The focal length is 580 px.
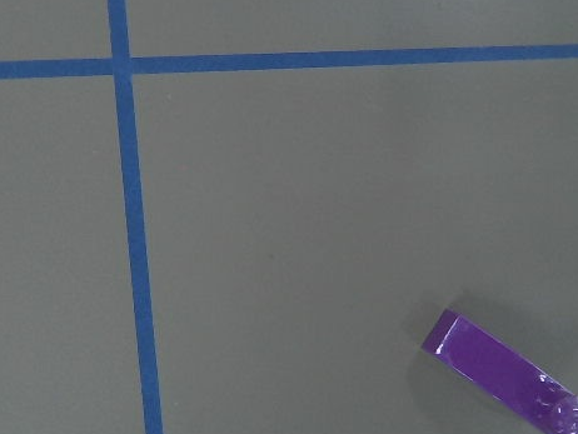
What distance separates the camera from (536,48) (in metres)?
0.39

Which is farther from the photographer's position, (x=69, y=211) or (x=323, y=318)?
(x=323, y=318)

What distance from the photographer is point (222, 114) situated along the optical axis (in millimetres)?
353

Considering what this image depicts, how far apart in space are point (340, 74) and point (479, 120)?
0.10 m

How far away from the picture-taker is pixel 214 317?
356 millimetres

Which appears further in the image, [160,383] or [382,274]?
[382,274]

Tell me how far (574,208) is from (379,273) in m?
0.15

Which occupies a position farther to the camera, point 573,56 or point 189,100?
point 573,56

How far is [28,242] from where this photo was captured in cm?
33.5

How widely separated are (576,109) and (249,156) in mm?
233

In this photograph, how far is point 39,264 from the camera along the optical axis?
1.105 ft

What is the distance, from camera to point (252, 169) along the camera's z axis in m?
0.36

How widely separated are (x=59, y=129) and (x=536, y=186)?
30.8cm

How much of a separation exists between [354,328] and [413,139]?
128mm

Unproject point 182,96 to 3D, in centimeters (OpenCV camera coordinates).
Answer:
(-6.4, -7.2, 34.8)

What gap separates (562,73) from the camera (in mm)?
395

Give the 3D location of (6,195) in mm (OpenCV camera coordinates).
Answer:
(-158, -12, 332)

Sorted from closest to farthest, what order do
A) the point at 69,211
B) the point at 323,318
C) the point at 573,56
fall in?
the point at 69,211 < the point at 323,318 < the point at 573,56

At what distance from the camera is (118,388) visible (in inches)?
13.67

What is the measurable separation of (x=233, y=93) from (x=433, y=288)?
0.18 metres

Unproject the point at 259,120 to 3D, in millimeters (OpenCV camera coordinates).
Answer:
(-18, -59, 357)

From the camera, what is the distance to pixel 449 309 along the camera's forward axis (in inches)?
15.09

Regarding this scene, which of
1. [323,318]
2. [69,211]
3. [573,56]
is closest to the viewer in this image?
[69,211]
